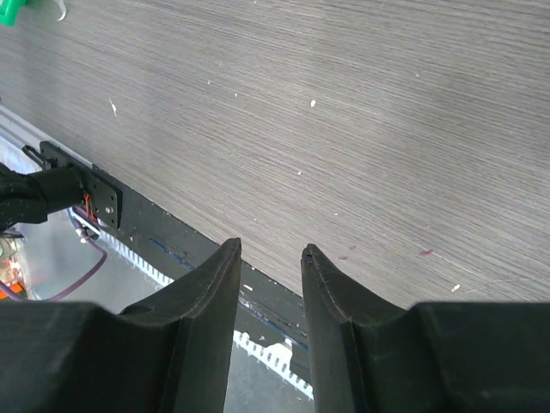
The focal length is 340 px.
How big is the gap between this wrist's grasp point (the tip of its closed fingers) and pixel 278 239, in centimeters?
19.5

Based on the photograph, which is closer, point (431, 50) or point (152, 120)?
point (431, 50)

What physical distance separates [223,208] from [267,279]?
0.092 m

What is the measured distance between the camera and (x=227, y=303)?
106mm

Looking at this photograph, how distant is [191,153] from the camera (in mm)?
372

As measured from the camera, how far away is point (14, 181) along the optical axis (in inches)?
16.45

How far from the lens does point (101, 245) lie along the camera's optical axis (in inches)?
21.71

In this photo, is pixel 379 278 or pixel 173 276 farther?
pixel 173 276

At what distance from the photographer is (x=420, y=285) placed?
0.277 metres

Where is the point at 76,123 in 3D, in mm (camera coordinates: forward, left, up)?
(480, 287, 119)

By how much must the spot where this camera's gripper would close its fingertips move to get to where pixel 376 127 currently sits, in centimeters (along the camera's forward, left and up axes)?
(10.6, -7.9, 7.7)

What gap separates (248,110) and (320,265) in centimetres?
23.3

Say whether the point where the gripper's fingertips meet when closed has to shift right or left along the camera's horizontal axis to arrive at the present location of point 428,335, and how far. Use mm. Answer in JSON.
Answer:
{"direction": "right", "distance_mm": 18}

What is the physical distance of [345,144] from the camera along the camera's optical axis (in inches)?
10.74

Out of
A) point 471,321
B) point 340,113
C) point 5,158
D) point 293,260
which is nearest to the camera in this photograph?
point 471,321

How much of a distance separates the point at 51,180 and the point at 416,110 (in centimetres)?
47.4

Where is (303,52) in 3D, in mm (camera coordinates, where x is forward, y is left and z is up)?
(267, -22, 122)

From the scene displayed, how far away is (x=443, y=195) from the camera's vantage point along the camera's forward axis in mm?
245

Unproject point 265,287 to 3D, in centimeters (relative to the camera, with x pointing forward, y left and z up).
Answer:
(37.8, 1.2, -9.1)

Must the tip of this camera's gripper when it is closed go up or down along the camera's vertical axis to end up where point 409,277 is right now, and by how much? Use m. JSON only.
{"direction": "down", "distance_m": 0.041}

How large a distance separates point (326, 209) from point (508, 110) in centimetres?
15.2

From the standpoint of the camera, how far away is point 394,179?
0.855 ft

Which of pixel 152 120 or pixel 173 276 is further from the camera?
pixel 173 276

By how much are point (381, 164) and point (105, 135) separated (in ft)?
1.212

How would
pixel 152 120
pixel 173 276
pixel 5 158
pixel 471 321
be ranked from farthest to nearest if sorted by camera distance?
pixel 5 158 > pixel 173 276 > pixel 152 120 > pixel 471 321

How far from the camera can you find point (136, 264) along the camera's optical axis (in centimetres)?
51.0

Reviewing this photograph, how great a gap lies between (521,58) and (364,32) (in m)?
0.099
